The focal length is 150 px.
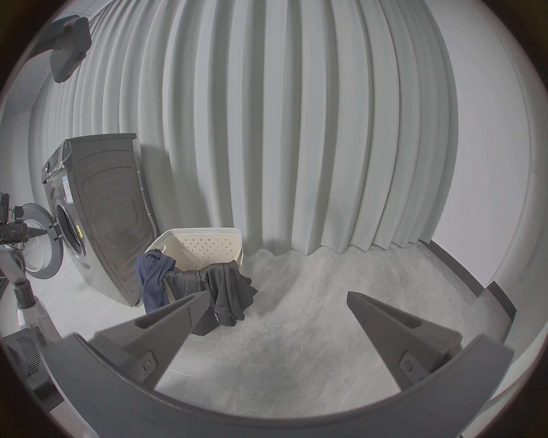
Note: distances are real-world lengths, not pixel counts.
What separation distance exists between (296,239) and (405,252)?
3.262ft

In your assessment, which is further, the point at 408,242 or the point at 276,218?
the point at 408,242

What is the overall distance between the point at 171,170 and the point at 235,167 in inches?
14.91

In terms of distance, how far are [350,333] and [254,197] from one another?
85.8cm

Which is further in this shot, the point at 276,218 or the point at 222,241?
the point at 276,218

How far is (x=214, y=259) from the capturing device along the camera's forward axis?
0.714 meters

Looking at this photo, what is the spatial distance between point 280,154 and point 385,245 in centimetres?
105.3

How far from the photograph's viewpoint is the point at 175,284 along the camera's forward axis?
1.364 feet

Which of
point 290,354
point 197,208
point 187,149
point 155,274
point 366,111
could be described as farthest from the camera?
point 197,208

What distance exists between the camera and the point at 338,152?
784mm

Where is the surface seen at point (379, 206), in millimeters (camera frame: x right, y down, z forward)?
(692, -86, 852)

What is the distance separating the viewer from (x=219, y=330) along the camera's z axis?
1.760ft

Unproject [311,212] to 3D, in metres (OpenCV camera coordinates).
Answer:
(0.216, -0.040, 0.871)

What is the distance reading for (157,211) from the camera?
2.715ft

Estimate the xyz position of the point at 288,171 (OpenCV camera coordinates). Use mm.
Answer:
(76, -260, 783)

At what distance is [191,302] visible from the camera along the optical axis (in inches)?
3.08

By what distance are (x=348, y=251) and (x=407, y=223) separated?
57.3cm

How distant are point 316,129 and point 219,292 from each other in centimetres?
84.4

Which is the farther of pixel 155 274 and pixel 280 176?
pixel 280 176

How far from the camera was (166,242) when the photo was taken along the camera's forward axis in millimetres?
590

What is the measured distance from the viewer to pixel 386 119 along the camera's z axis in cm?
63.7

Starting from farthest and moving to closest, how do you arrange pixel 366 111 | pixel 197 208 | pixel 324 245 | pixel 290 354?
pixel 324 245 > pixel 197 208 > pixel 366 111 > pixel 290 354

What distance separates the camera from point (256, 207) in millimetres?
888
